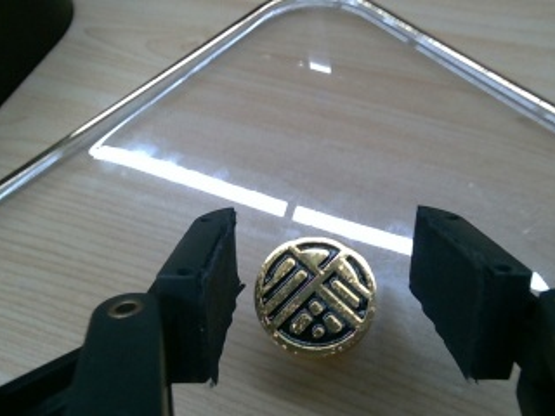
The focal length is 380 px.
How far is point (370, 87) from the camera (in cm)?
17.1
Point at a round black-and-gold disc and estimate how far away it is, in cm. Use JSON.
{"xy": [314, 286], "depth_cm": 11.0}
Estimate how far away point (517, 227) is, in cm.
13.7
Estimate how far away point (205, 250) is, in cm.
7.7
